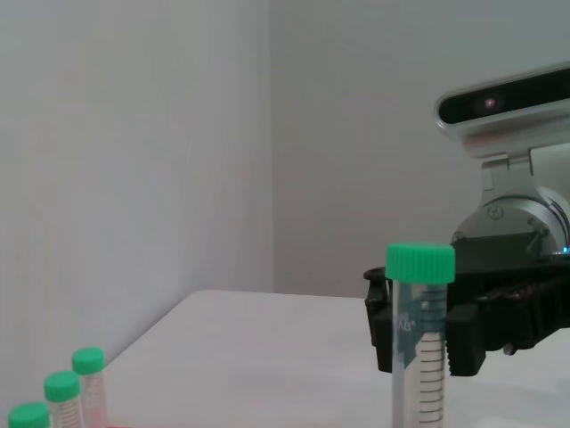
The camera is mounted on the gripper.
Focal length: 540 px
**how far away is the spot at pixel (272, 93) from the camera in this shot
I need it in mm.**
Around 1094mm.

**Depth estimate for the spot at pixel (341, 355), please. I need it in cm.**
Around 57.3cm.

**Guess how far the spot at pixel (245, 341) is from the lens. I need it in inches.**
Around 23.8in.

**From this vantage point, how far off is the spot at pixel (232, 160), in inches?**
Around 35.9in.

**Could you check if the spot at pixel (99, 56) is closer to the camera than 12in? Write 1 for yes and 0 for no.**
0

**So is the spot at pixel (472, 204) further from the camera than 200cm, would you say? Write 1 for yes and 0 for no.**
0

